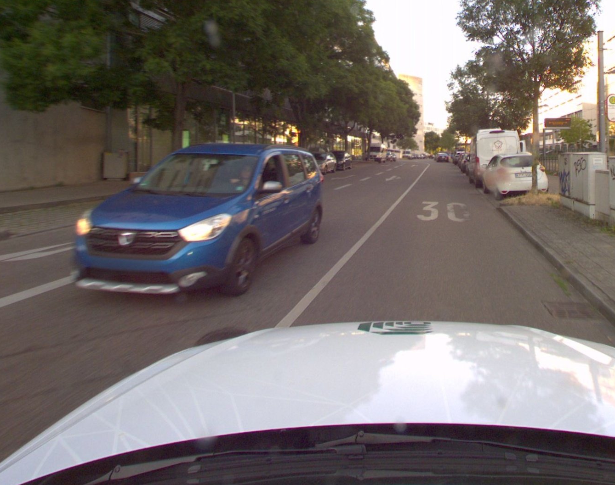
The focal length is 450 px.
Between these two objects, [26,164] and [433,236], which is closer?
[433,236]

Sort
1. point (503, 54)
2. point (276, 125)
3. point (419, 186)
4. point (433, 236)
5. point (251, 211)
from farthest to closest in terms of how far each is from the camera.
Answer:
point (276, 125), point (419, 186), point (503, 54), point (433, 236), point (251, 211)

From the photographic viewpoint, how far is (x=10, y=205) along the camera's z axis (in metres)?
12.1

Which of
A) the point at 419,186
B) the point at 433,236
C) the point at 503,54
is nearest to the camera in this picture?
the point at 433,236

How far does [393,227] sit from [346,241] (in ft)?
5.67

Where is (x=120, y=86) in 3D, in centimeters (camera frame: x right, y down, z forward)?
(-505, -431, 1284)

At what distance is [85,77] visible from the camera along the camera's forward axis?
10279 mm

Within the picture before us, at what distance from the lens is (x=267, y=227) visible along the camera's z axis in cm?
579

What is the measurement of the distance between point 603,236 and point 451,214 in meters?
4.56

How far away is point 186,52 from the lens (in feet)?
36.7

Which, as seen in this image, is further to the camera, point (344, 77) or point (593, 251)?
point (344, 77)

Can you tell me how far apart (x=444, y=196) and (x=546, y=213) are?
6403mm

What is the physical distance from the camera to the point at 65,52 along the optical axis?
1042 cm

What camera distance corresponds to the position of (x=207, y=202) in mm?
5221

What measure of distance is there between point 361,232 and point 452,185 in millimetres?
14665

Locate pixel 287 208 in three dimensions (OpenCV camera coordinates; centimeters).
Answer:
(-23, -48, 640)

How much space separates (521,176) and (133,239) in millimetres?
12145

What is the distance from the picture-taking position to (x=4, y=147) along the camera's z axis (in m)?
13.6

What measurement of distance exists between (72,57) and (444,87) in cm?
1975

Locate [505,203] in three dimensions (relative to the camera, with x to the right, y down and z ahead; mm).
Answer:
(5848, -1043, 12338)

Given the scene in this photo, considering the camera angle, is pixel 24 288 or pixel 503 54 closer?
pixel 24 288

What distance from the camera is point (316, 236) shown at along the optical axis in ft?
26.0

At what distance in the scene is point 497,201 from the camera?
45.9 feet
